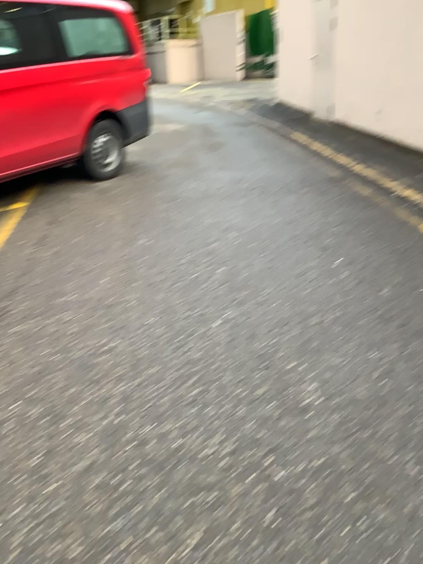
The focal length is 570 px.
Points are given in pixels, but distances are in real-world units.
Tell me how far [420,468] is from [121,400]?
1.16 m

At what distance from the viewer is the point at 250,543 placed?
5.48 ft

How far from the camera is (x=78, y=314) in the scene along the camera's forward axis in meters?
3.13

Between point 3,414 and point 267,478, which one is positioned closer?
point 267,478

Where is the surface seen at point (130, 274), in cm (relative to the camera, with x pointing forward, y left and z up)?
(371, 53, 5)

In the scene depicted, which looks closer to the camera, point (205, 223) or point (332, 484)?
point (332, 484)

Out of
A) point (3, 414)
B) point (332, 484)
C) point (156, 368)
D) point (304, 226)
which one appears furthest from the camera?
point (304, 226)

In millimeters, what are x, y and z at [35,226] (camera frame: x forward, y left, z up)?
(4714, 1462, 466)

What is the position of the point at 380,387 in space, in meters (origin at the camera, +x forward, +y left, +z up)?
(2.42, -0.71, -0.44)

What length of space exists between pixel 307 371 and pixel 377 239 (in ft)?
6.85

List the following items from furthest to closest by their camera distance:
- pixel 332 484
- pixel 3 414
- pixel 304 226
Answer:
pixel 304 226
pixel 3 414
pixel 332 484

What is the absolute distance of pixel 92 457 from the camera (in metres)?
2.03

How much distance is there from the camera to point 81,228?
15.3 feet

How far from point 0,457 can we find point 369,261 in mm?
2732

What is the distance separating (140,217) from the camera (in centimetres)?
496

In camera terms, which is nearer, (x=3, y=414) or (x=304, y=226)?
(x=3, y=414)

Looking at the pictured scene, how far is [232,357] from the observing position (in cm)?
268

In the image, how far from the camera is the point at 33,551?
1642 mm

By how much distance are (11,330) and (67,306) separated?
14.8 inches

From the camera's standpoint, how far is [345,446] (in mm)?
2076

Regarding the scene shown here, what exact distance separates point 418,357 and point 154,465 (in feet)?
4.24

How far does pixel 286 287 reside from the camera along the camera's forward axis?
347 cm

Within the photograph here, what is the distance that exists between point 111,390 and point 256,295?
1214 millimetres
